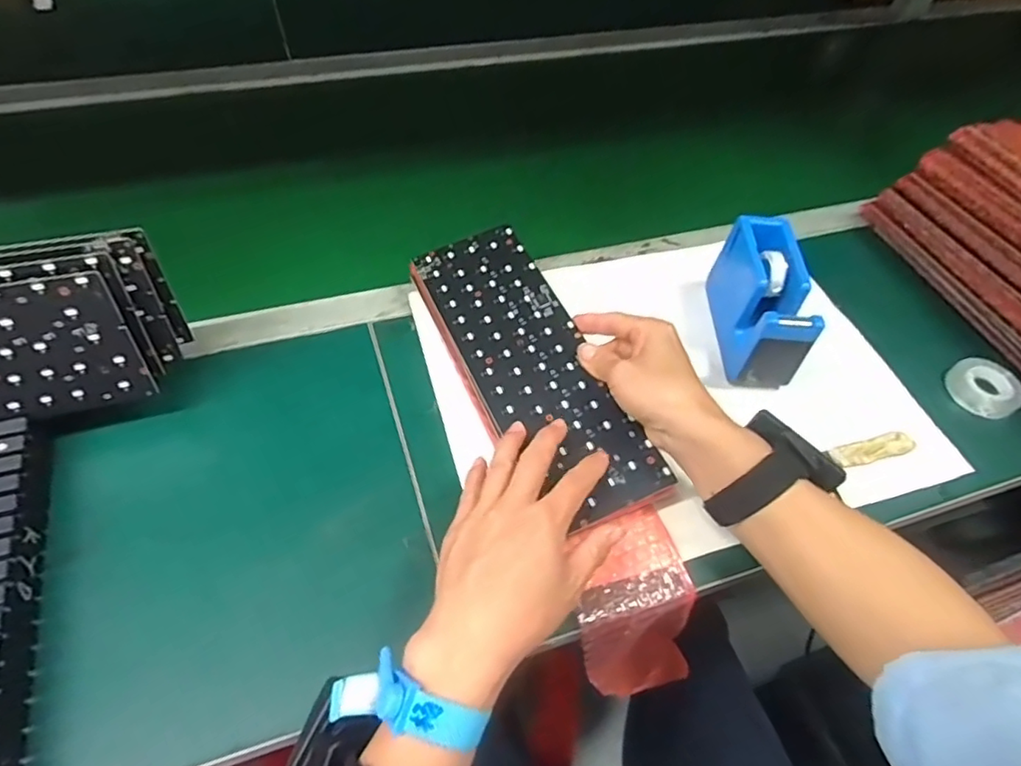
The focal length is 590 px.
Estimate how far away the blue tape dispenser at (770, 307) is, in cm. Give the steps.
Edges: (743, 215), (785, 385)
Real span ≈ 14.6 cm
Apparent span = sqrt((785 - 743)^2 + (385 - 215)^2) = 175 px
Distance = focal length * real span / apparent span = 590 * 14.6 / 175 = 49.2 cm
